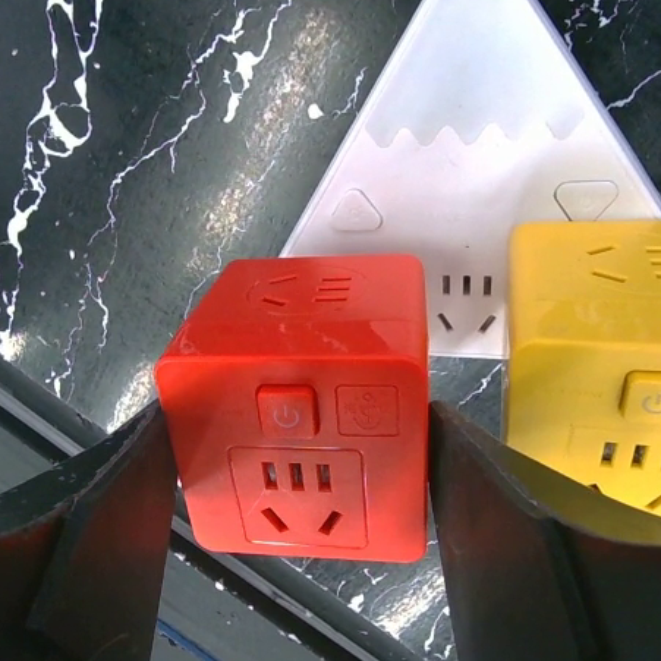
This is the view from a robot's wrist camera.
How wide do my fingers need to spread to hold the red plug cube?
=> 0.059 m
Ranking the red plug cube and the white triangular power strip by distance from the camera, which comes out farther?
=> the white triangular power strip
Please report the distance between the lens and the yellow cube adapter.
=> 0.117 m
